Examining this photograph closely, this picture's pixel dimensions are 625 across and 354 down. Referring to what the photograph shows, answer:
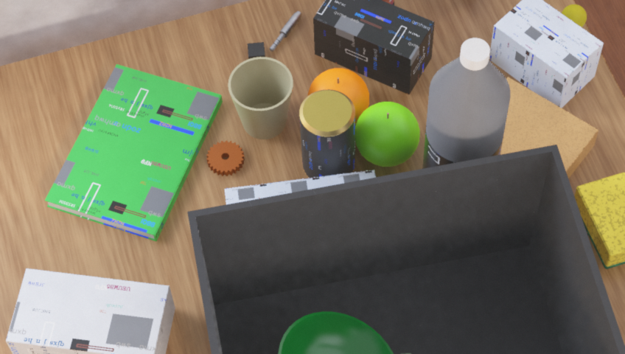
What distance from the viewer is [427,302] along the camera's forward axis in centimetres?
160.9

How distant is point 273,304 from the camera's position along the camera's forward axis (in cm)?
161.3

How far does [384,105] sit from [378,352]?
12.78 inches

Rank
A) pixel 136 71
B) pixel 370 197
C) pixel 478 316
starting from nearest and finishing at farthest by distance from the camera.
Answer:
pixel 370 197 → pixel 478 316 → pixel 136 71

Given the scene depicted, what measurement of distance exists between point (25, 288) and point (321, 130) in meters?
0.387

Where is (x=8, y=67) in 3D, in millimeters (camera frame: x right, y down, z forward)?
(-401, -144, 1800)

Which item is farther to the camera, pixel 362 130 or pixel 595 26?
pixel 595 26

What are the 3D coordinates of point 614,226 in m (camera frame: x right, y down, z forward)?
(0.356, 0.059, 1.613)

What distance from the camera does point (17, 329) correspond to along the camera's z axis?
1540mm

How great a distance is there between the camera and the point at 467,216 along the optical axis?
154.6 centimetres

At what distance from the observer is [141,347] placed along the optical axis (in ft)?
5.004

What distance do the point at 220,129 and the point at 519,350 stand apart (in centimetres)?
47.2

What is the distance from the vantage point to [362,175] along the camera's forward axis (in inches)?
65.32

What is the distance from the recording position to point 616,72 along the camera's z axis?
2634 millimetres

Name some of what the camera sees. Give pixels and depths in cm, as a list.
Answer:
- book (135,152): 170.9 cm
- box (545,51): 170.0 cm

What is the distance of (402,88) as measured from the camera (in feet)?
5.761

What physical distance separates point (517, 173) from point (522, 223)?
122 millimetres

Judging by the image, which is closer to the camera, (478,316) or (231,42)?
(478,316)
